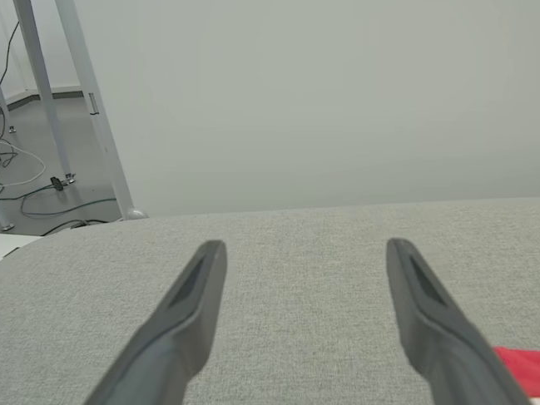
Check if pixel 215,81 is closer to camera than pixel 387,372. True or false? False.
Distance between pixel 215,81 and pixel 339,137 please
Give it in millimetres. 211 millimetres.
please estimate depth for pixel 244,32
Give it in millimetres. 589 millimetres.
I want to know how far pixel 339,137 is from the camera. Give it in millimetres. 645 millimetres.
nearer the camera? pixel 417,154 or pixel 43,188 Pixel 417,154.
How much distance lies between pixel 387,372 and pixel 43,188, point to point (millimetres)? 1624 millimetres.
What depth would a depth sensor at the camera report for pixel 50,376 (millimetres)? 273 millimetres.
